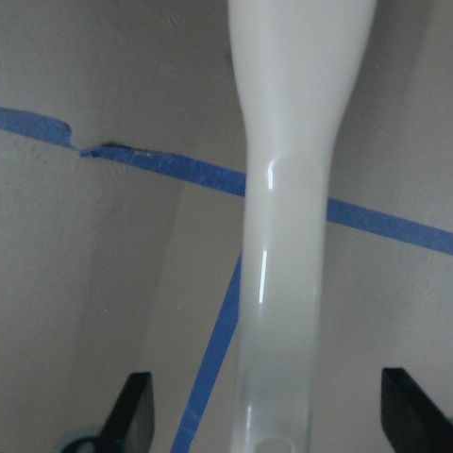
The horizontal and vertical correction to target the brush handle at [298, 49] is 0.5 cm to the right and 10.7 cm up.
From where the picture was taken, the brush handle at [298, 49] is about 11.0 cm away.
